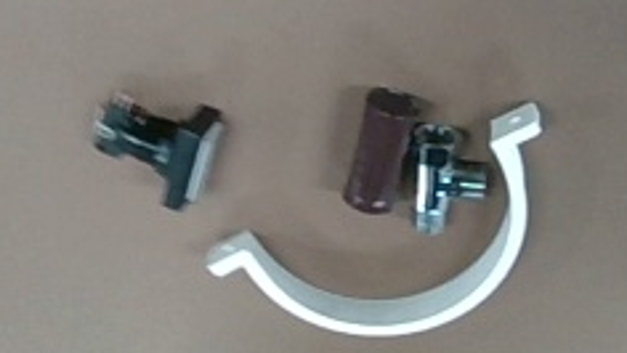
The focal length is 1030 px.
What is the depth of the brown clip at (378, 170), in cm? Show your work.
Real size ~ 6.5 cm
Edges: (368, 213), (396, 95)
Apparent size = sqrt((396 - 368)**2 + (213 - 95)**2) = 121 px
Distance = focal length * real size / apparent size = 1030 * 6.5 / 121 = 55.3 cm
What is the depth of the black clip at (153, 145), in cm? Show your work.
Real size ~ 6.7 cm
Edges: (93, 126), (211, 165)
Apparent size = sqrt((211 - 93)**2 + (165 - 126)**2) = 124 px
Distance = focal length * real size / apparent size = 1030 * 6.7 / 124 = 55.7 cm
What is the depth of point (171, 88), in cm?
55.5
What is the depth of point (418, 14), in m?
0.523
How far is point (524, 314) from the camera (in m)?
0.586
